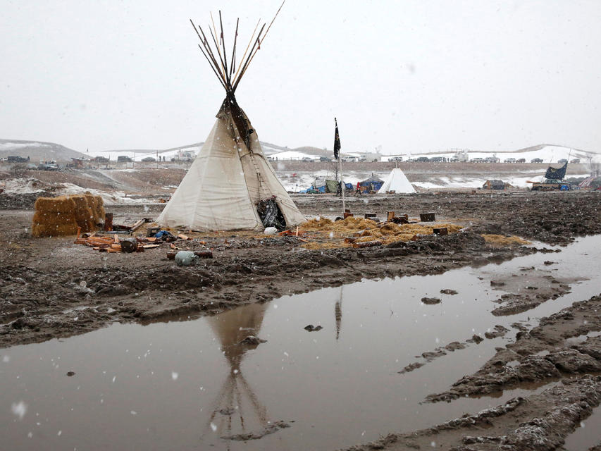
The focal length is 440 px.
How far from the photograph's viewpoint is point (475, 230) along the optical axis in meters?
10.7

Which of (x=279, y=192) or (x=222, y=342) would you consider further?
(x=279, y=192)

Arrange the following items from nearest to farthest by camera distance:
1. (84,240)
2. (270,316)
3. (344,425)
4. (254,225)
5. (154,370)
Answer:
(344,425)
(154,370)
(270,316)
(84,240)
(254,225)

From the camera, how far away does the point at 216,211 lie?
10.9m

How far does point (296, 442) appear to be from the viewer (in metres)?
2.59

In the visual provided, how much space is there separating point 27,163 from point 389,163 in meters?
48.3

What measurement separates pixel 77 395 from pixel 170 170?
161 feet

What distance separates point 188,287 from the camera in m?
5.67

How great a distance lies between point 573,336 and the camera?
4.07m

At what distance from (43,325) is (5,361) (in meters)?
0.72

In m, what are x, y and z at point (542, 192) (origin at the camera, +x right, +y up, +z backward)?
(19.38, 2.62, -34.86)

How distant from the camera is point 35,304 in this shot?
4882mm

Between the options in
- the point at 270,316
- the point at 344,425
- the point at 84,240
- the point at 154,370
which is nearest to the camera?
the point at 344,425

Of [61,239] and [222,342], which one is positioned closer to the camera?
[222,342]

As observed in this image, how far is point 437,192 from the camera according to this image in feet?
107

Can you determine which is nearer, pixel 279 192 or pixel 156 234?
pixel 156 234

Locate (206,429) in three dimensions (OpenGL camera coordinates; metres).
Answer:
(-0.59, -1.27, -2.73)

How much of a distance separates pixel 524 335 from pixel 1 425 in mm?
4220

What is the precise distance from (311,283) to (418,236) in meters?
4.08

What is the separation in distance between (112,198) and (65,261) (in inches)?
699

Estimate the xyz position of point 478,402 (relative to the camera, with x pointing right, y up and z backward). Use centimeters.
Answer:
(122, -121, -300)

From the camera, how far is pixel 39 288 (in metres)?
5.41

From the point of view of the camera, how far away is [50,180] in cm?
3232
